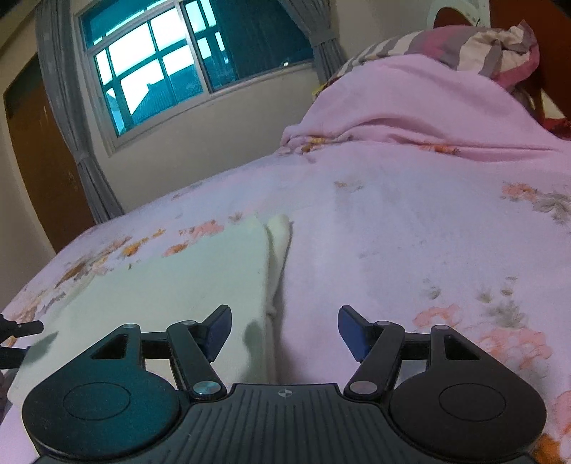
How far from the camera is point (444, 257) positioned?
188 mm

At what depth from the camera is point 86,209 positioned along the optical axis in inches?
68.03

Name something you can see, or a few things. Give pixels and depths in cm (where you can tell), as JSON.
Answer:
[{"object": "garment", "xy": [171, 286]}, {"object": "striped pillow", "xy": [475, 43]}, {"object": "bunched pink blanket", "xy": [410, 107], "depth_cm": 38.8}, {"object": "window", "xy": [186, 61]}]

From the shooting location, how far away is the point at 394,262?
20.4 centimetres

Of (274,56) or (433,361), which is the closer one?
(433,361)

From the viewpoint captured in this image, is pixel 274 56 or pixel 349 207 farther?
pixel 274 56

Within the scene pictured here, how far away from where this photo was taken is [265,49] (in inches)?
54.94

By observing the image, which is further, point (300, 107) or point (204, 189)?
point (300, 107)

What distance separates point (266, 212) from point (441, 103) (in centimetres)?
36.8

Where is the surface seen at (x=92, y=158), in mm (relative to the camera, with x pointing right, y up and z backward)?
(-1440, 658, -1530)

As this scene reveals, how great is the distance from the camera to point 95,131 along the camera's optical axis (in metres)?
1.511

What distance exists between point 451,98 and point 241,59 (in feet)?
5.106

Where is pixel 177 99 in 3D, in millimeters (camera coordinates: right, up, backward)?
(-746, 1023, -1545)

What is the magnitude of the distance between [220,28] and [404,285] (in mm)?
1957

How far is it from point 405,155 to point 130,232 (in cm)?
67.6

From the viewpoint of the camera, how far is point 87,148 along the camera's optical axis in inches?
58.70

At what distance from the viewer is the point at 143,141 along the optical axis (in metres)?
1.583

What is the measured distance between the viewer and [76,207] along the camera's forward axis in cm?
172.3
